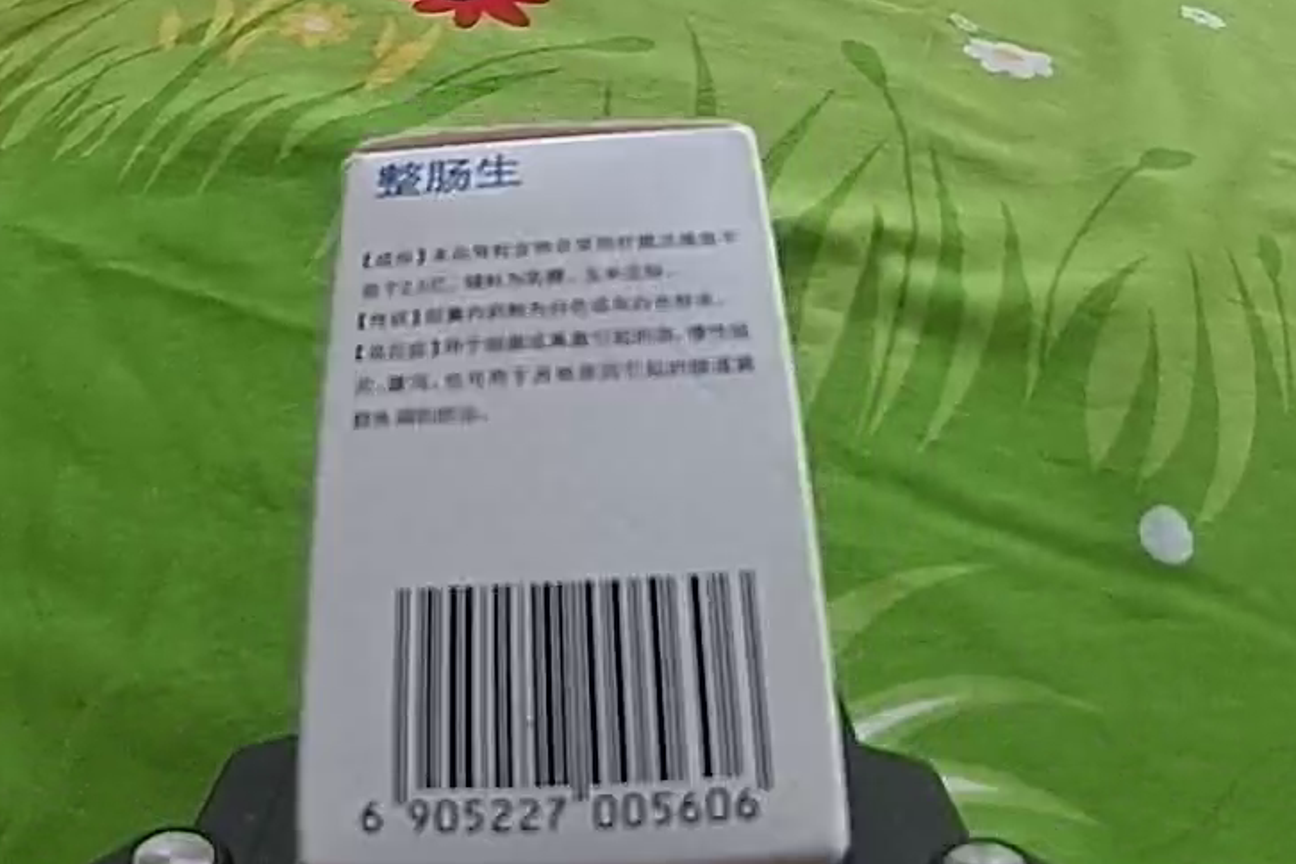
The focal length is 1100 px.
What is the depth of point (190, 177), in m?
0.203
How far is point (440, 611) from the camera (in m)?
0.078
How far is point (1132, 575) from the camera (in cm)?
15.0
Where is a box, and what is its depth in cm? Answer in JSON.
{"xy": [564, 657], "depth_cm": 7.6}
